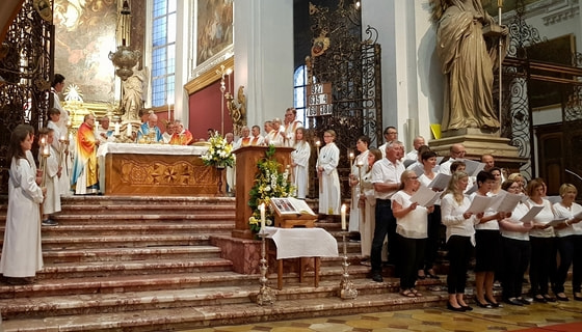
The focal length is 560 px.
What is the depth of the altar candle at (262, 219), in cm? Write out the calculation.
Endpoints: (262, 202), (263, 231)
Real size: about 31.3 cm
Size in pixels = sqrt((263 - 262)^2 + (231 - 202)^2) = 29 px
Distance from the camera = focal length * real size / size in pixels = 560 * 31.3 / 29 = 604.4 cm
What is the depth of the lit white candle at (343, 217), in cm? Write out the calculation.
Endpoints: (344, 203), (343, 230)
Real size: about 30.1 cm
Size in pixels = sqrt((344 - 343)^2 + (230 - 203)^2) = 27 px
Distance from the camera = focal length * real size / size in pixels = 560 * 30.1 / 27 = 624.3 cm
